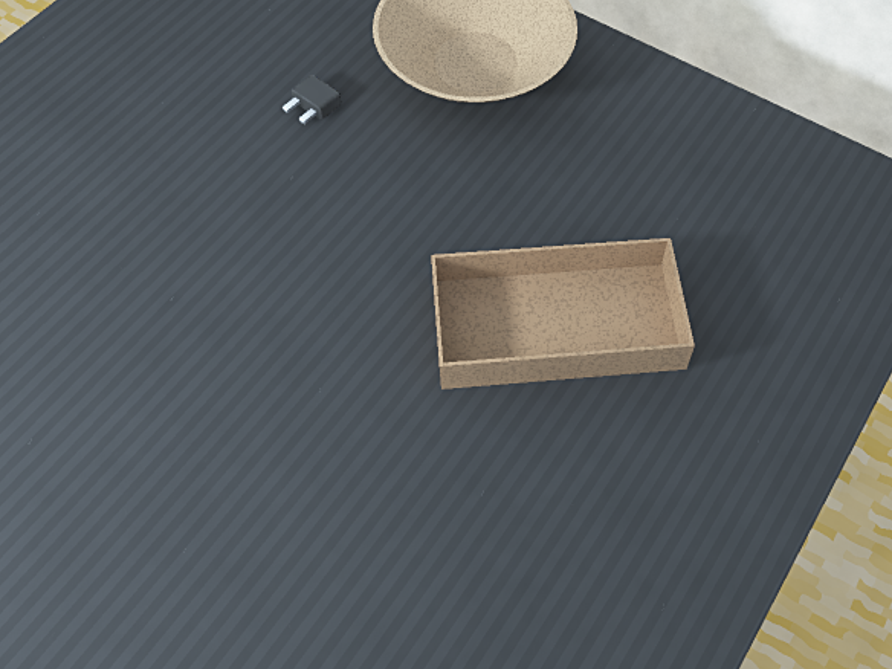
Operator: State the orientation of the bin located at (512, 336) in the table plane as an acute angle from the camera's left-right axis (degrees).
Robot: 4 degrees.
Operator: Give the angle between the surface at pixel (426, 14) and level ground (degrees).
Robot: 41 degrees.
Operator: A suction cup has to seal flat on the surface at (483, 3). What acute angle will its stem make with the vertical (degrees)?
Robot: 40 degrees.
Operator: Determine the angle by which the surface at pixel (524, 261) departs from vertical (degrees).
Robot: 0 degrees.
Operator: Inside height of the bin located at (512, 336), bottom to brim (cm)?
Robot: 3.6 cm.
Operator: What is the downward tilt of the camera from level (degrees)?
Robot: 60 degrees.
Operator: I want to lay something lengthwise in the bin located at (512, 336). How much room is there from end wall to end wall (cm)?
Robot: 19.8 cm.
